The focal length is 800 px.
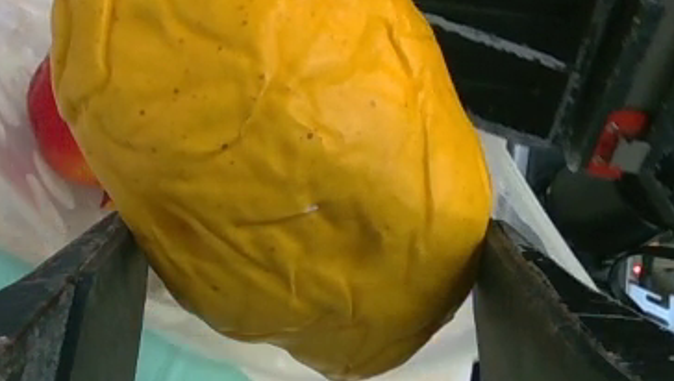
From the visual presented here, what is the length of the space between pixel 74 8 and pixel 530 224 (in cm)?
37.3

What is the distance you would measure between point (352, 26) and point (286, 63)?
0.041 ft

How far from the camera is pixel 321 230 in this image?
0.12 metres

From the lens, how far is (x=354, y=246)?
12.2 cm

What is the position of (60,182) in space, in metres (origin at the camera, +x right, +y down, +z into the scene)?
(-0.125, -0.004, 0.355)

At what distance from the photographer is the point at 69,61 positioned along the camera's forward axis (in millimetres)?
119

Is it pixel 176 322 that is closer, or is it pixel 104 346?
pixel 104 346

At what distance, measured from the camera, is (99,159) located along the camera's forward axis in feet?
0.40

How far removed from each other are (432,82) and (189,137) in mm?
38

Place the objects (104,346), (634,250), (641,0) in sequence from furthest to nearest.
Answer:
(634,250) → (641,0) → (104,346)

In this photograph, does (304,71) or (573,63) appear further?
(573,63)

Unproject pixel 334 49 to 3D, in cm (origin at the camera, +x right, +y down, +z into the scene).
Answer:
(0.0, -2.1, 11.5)

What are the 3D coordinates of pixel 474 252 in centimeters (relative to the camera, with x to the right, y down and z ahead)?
(2.2, 1.0, 13.3)

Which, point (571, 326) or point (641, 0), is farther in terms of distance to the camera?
point (641, 0)

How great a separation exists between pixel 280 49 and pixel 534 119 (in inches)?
3.60

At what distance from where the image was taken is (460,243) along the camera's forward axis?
12.9cm

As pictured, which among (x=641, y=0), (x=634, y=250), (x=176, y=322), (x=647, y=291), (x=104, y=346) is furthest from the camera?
(x=647, y=291)

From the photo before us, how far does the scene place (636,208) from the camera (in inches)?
16.22

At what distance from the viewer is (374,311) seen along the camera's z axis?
12.6cm

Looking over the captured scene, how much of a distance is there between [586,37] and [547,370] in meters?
0.09

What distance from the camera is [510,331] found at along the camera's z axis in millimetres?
120

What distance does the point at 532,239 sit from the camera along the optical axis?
0.46m
